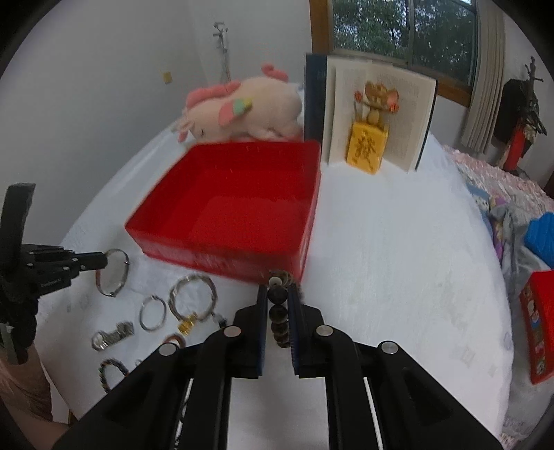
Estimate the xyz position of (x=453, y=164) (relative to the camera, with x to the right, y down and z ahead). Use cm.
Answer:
(46.0, -18.5, 38.7)

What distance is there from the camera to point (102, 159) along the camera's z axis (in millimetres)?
876

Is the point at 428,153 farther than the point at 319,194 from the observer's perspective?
Yes

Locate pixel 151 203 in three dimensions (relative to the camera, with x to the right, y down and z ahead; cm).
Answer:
(-20.1, -5.2, 29.8)

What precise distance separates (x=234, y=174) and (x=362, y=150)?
0.254 meters

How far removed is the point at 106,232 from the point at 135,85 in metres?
1.231

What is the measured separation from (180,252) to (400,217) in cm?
32.0

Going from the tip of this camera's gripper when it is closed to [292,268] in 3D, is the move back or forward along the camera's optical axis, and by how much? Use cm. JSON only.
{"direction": "forward", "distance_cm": 7.7}

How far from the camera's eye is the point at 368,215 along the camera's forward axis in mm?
304

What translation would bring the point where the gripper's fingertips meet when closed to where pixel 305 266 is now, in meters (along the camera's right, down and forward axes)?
(0.035, 0.001, 0.130)

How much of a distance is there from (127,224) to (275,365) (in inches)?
10.52

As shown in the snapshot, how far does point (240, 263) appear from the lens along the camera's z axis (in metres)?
0.220

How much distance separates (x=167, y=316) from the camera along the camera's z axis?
9.12 inches

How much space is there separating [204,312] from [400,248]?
26.9 centimetres

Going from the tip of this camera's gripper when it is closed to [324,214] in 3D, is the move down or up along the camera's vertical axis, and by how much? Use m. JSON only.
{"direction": "up", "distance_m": 0.068}

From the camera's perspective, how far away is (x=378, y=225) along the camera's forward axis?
28.8 cm

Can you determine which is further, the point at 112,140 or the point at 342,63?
the point at 112,140

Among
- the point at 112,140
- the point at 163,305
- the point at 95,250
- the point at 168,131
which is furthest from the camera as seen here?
the point at 112,140

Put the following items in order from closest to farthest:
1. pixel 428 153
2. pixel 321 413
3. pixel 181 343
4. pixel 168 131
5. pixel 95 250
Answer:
1. pixel 321 413
2. pixel 181 343
3. pixel 95 250
4. pixel 428 153
5. pixel 168 131

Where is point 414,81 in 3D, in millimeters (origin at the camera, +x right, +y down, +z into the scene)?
(243, -271, 236)

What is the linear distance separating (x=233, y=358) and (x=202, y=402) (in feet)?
0.083

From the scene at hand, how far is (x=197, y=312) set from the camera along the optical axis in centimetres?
23.4

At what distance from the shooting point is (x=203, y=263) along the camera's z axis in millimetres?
245

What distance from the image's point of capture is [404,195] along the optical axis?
0.325m

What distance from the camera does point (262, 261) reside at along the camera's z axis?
0.672 feet

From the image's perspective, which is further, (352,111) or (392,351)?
(352,111)

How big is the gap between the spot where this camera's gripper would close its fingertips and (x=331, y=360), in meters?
0.073
